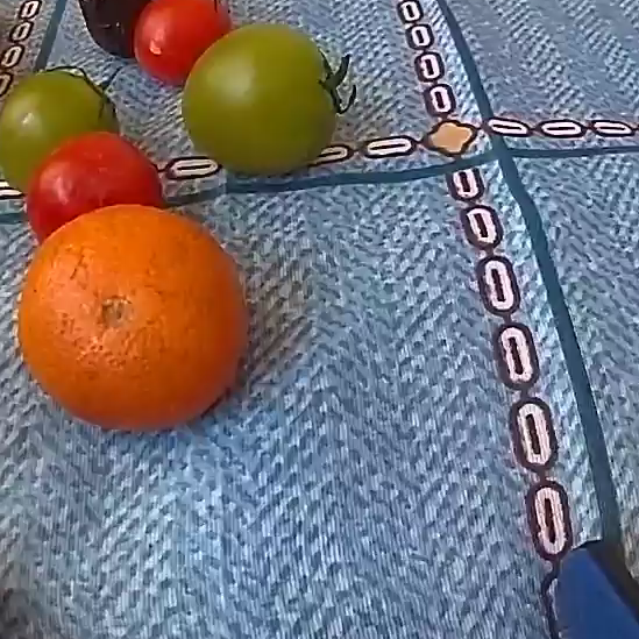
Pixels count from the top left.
Give me the width of the big orange at (130,304), please. Report lengths in centimetres. Digits only.
=> 3.8
Ranking the big orange at (130,304) and the red tomato at (92,172) by distance from the camera, which comes out farther?
=> red tomato
